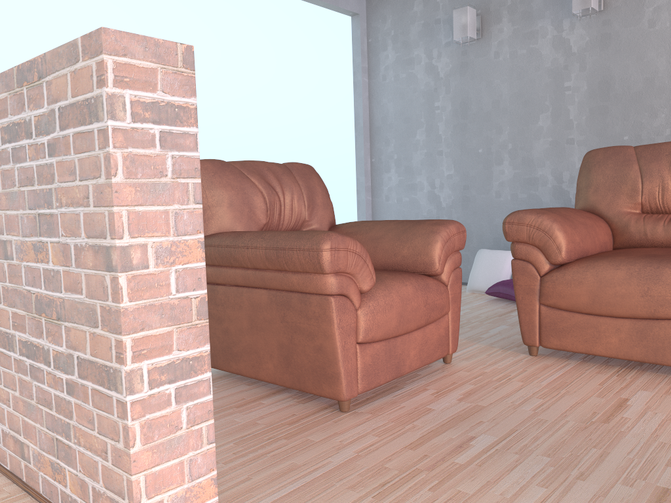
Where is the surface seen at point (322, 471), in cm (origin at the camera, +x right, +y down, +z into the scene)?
(-4, 59, 157)

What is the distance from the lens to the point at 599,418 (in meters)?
1.87

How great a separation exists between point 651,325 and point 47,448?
2.10m

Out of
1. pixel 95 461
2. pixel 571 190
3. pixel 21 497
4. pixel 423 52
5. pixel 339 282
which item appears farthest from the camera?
pixel 423 52

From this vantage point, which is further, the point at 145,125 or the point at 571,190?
the point at 571,190

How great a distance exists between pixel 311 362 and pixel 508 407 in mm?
693

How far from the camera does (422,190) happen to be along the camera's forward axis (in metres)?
4.91

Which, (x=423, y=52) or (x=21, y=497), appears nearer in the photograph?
(x=21, y=497)

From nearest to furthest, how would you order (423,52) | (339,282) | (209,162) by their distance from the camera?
(339,282), (209,162), (423,52)

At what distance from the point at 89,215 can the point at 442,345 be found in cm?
164

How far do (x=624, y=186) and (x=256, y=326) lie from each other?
1.99 metres

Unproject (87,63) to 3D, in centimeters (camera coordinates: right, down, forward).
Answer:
(-47, -36, 110)

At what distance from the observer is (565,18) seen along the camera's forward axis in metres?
4.02

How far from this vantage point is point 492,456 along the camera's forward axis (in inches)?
63.7

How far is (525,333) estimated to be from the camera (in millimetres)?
2586

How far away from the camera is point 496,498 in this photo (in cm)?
140

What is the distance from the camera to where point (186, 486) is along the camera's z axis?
1.23 metres

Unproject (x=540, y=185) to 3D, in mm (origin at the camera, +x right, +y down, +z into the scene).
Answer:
(1500, -481, 4244)

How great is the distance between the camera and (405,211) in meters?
5.05

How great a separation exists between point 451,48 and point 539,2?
2.40ft

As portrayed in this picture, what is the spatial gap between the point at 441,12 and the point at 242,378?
353cm

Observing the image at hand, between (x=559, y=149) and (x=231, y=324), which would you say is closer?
(x=231, y=324)

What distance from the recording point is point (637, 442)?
1.68 m
